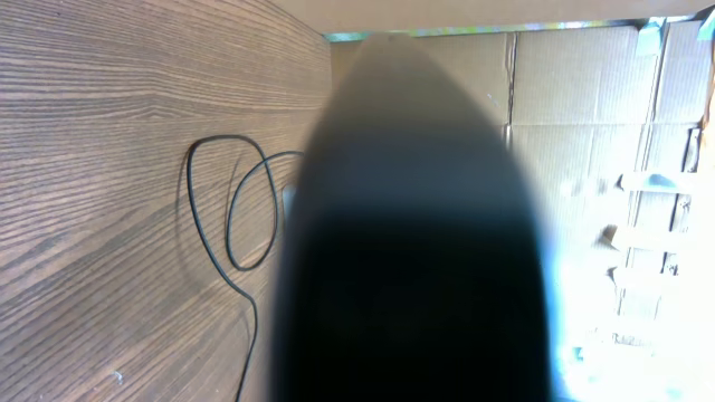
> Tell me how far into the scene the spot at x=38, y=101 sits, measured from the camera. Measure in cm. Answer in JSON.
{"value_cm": 24.6}
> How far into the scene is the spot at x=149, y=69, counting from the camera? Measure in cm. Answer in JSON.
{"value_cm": 34.0}
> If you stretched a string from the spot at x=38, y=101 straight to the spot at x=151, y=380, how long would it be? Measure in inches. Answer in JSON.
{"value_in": 10.4}
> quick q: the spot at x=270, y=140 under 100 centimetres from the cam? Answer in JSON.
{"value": true}
